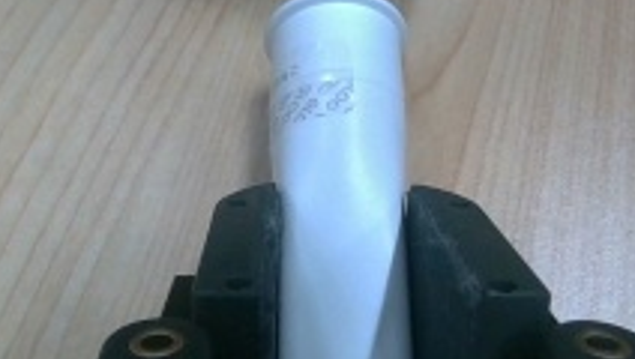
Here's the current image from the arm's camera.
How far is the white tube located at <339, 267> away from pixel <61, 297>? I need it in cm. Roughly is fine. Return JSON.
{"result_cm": 6}
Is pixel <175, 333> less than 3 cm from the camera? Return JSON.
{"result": false}
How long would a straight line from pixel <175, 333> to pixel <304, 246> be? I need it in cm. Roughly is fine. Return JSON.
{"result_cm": 3}
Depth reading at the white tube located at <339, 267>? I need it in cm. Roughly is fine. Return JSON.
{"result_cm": 9}
